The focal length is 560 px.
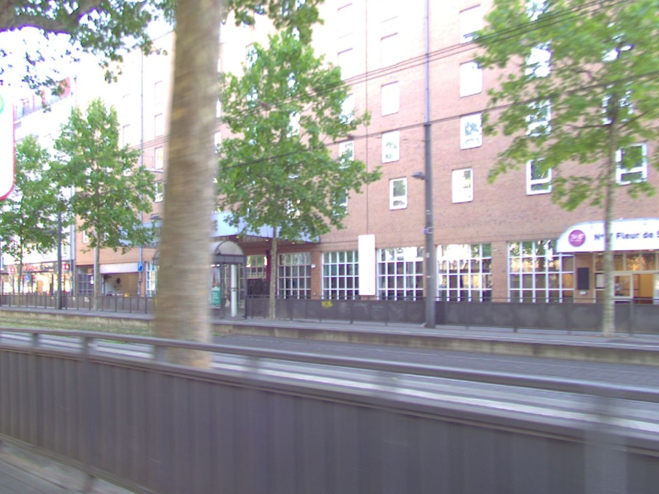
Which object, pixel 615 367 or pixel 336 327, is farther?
pixel 336 327

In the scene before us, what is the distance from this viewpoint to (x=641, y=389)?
29.2ft

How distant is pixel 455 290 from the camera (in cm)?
3102

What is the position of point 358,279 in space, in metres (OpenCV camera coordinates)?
(1.72, 1.95, 34.25)

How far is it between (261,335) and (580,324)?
9.16m

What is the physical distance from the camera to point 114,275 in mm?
50789

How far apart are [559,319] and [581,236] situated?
33.1 feet

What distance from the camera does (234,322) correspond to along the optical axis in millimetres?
21792

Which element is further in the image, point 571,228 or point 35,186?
point 35,186

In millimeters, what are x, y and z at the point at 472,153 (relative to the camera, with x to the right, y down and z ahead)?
(7447, -4753, 30710)

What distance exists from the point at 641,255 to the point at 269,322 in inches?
660

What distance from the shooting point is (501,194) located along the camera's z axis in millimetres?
29713

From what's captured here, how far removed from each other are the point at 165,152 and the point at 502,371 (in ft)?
28.4

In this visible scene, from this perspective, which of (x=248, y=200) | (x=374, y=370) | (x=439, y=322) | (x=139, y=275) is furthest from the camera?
(x=139, y=275)

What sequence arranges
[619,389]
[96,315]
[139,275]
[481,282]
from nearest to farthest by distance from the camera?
[619,389] < [96,315] < [481,282] < [139,275]

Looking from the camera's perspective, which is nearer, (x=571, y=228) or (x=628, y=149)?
(x=628, y=149)

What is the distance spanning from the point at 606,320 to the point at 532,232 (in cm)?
1473

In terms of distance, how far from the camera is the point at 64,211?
30.2 meters

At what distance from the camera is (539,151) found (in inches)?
672

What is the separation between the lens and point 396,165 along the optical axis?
33.4 metres

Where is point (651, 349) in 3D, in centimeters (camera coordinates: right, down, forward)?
(625, 197, 1155)

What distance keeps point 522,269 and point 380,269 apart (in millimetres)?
8360

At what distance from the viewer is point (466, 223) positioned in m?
30.7
